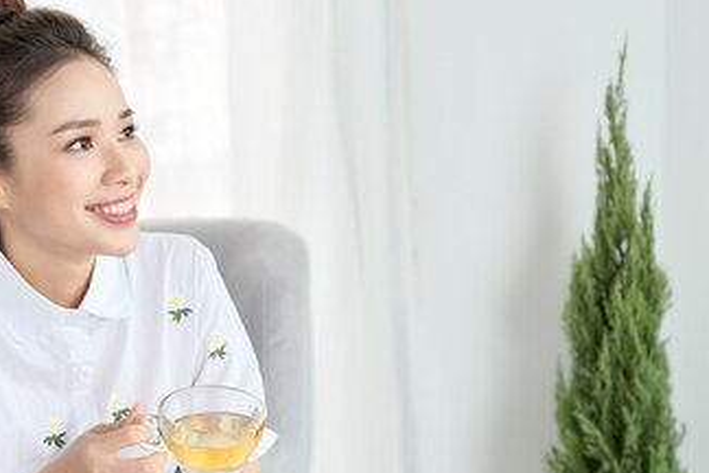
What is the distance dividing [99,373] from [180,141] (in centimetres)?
79

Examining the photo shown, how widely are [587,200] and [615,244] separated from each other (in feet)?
0.80

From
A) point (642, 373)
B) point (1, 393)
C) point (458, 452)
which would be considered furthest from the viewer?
point (458, 452)

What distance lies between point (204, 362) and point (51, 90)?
409mm

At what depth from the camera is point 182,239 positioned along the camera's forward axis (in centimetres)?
186

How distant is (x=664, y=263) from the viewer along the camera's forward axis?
2406 mm

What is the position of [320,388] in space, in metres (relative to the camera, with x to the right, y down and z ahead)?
(-0.06, 0.28, 2.47)

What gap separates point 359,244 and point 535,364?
15.5 inches

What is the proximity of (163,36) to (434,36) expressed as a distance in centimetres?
47

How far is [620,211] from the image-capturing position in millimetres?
2165

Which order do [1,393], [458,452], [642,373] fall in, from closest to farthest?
[1,393], [642,373], [458,452]

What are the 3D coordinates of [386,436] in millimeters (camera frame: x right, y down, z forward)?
(57, 362, 2460)

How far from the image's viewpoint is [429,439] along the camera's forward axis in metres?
2.47

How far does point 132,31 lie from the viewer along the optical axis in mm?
2384

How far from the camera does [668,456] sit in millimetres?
2156

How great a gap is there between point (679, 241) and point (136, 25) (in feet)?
3.31

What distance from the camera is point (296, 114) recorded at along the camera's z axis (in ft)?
7.70

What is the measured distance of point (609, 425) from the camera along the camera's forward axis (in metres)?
2.18

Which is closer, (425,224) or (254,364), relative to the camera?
(254,364)

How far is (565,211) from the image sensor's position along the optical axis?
2.41m

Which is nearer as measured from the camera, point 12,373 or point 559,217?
point 12,373

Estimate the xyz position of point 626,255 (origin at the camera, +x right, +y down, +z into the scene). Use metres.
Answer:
(0.42, 0.03, 2.17)

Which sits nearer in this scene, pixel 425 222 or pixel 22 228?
pixel 22 228
